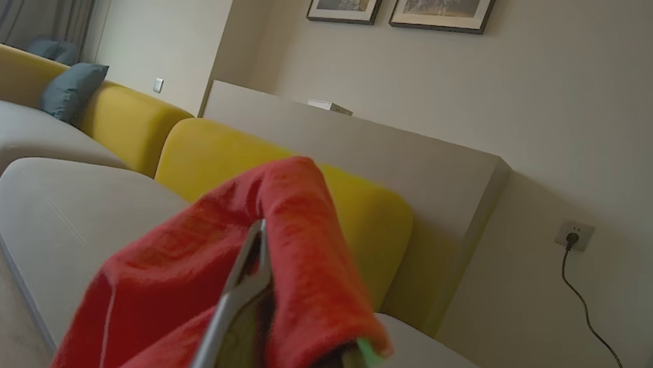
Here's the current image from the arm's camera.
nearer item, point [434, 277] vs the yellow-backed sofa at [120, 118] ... Point [434, 277].
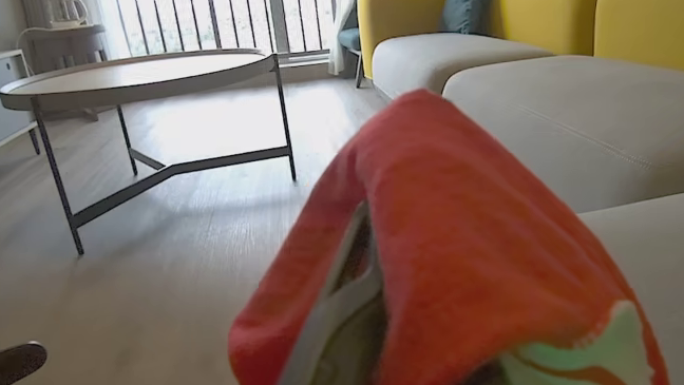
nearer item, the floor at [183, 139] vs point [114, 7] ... The floor at [183, 139].
